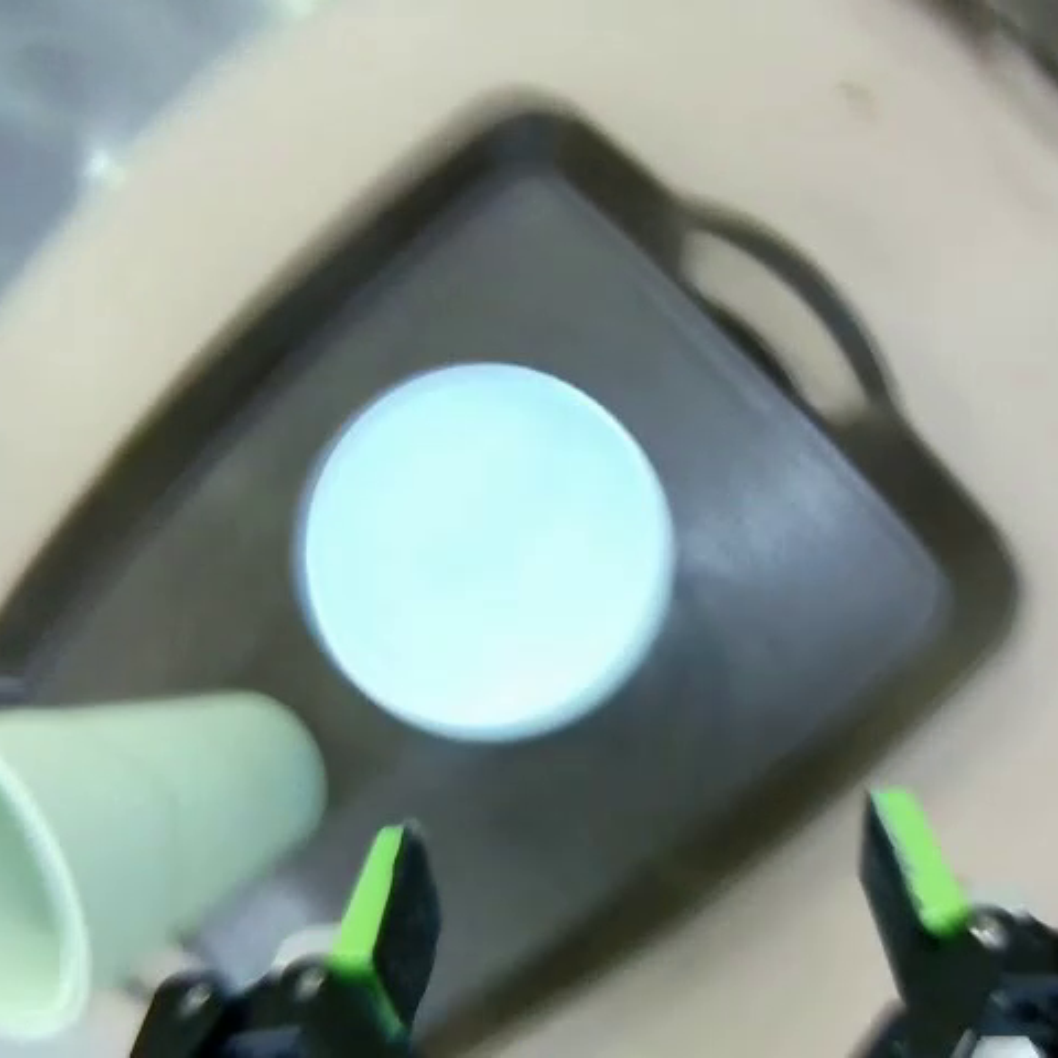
Could a parallel gripper set to 70 millimeters close around the light blue bowl? (yes/no) -> no
What is the distance between the camera and the pale green cup? Use millimeters. Roughly is fine. Answer in a sentence. -> Measured from the camera, the pale green cup is 149 millimeters away.
